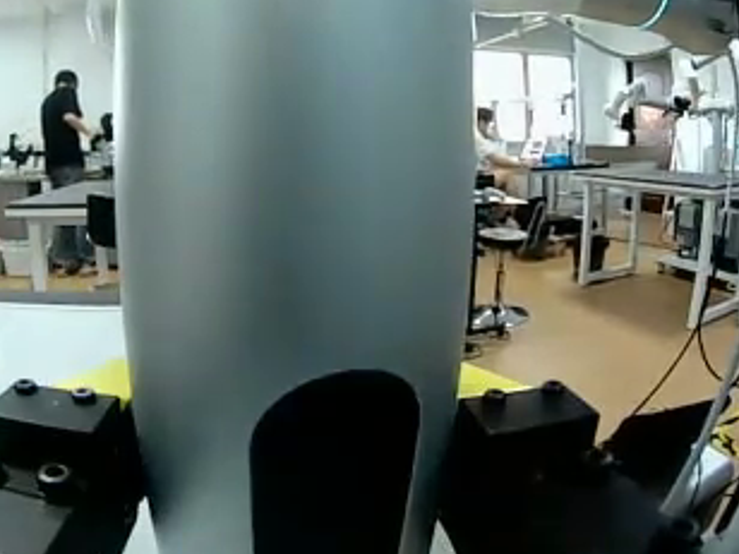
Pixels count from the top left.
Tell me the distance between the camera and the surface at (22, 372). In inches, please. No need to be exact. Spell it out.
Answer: Seventeen inches.
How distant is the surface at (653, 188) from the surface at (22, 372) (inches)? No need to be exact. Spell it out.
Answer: One hundred eleven inches.
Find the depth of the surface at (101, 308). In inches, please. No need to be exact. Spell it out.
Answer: Twenty-five inches.
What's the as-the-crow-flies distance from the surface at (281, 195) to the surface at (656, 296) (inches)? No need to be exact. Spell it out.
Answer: One hundred thirty-five inches.
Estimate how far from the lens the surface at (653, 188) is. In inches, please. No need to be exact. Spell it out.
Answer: Ninety-six inches.
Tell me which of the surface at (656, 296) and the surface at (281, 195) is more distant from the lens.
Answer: The surface at (656, 296).
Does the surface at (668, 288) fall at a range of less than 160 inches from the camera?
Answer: Yes.
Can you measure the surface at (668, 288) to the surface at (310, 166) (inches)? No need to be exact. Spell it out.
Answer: One hundred forty-one inches.
